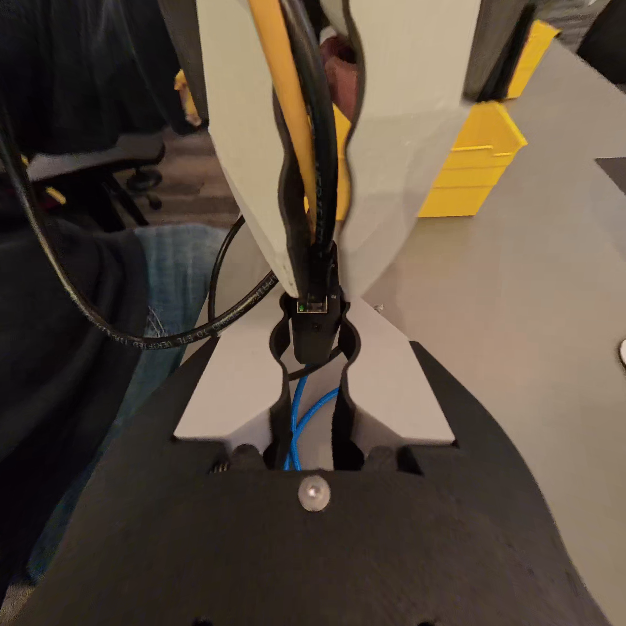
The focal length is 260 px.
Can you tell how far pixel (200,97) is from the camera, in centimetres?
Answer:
About 7.2 cm.
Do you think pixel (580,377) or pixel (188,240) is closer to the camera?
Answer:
Pixel (580,377).
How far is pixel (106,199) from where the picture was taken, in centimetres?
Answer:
About 48.8 cm.
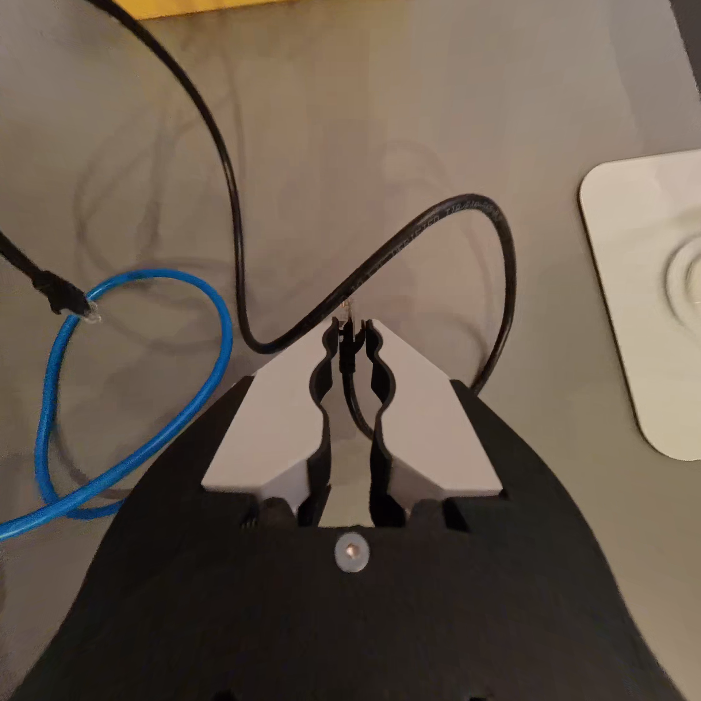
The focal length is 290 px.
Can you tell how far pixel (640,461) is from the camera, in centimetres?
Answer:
About 20.7 cm.
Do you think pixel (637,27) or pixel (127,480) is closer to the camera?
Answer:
Pixel (127,480).
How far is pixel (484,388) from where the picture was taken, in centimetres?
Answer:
About 21.3 cm.
